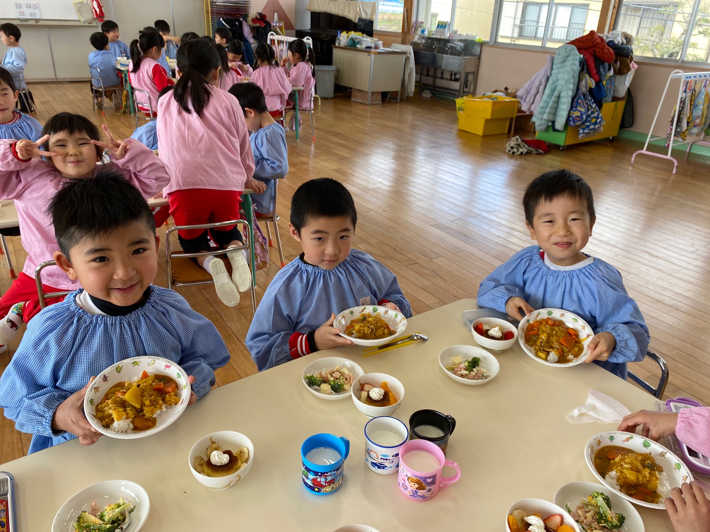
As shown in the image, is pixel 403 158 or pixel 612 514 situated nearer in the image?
pixel 612 514

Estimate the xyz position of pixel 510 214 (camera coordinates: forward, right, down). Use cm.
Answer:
(429, 139, -46)

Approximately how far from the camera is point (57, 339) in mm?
1111

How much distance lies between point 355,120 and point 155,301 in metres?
6.57

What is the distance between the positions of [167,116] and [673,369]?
283 cm

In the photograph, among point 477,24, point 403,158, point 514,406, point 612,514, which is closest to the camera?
point 612,514

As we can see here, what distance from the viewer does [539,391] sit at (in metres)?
1.15

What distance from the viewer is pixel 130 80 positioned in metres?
5.50

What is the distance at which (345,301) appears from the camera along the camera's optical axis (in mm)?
1562

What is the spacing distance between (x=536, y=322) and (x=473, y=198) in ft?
11.2

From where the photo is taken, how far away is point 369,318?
135 centimetres

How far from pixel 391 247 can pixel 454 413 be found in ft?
8.43

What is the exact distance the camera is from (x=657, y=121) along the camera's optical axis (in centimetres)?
630

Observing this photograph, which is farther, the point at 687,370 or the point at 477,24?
the point at 477,24

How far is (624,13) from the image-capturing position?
21.1 feet

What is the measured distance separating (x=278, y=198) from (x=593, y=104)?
421cm

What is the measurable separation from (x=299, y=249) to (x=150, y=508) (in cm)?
275

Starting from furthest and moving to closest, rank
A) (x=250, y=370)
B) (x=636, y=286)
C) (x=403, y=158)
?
(x=403, y=158), (x=636, y=286), (x=250, y=370)

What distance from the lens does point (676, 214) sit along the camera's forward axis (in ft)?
14.3

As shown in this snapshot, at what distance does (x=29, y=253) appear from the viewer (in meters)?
1.93

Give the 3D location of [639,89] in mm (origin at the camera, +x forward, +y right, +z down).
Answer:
(6441, 3808, -2357)

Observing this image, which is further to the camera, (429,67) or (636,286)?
(429,67)

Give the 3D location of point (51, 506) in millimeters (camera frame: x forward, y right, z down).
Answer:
(832, -524, 416)
